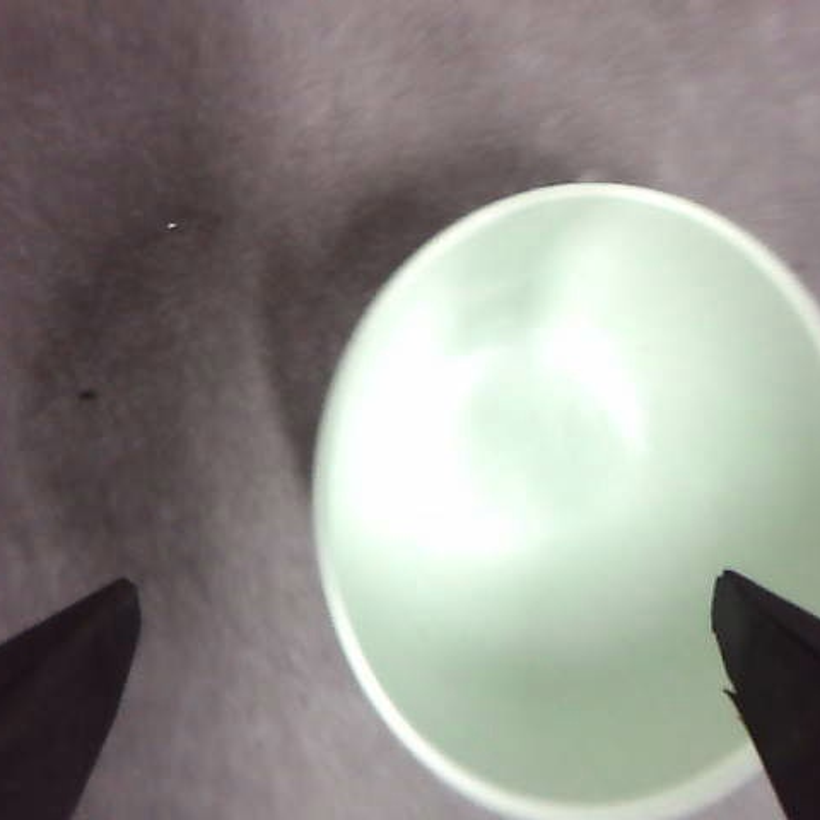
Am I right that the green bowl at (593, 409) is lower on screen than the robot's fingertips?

no

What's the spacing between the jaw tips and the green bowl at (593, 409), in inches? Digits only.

4.8

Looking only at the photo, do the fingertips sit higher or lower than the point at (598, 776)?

higher

